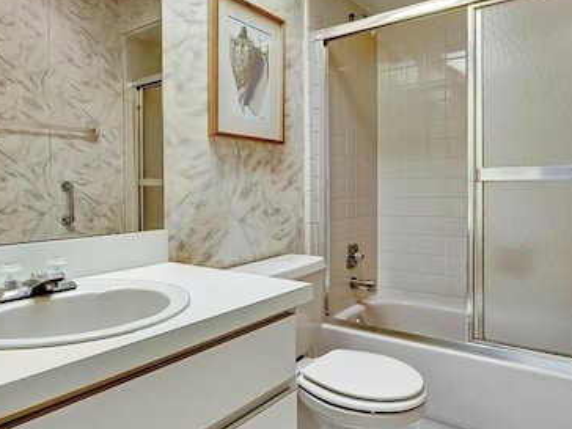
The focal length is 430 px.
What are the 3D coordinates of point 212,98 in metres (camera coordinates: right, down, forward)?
(-0.28, -0.44, 1.56)

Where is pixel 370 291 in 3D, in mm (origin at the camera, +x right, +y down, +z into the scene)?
(498, 462, 2652)

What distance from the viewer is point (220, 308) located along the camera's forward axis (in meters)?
0.85

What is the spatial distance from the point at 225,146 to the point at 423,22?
63.7 inches

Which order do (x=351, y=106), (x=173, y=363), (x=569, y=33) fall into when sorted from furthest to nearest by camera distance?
(x=351, y=106)
(x=569, y=33)
(x=173, y=363)

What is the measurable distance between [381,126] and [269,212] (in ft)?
4.01

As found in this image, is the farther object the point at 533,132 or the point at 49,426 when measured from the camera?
the point at 533,132

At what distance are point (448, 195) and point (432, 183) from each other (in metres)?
0.12

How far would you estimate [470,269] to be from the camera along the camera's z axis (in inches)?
73.2

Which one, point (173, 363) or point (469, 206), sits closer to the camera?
point (173, 363)

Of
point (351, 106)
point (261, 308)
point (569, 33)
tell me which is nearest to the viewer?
point (261, 308)

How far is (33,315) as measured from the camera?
917 millimetres

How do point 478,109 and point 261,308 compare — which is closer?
point 261,308

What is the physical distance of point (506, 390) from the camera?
163cm

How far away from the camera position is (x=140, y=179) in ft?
4.43

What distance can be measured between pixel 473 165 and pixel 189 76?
1.19 meters

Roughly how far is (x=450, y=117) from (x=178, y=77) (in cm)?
170

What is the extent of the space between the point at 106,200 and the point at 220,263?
548 mm

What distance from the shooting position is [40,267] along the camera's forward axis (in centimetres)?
108

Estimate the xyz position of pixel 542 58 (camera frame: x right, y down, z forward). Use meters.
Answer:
(0.99, -0.61, 1.71)

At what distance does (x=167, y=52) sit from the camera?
1.41 metres

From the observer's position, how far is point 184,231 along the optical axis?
4.93 feet

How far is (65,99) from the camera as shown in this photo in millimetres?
1147
